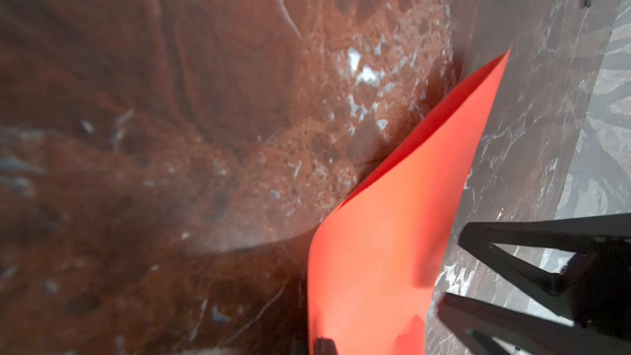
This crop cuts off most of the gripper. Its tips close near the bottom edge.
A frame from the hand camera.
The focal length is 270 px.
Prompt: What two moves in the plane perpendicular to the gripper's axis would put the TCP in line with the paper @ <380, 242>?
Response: 1.1 in to the right and 0.9 in up

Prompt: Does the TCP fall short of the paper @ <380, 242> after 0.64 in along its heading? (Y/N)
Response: Y

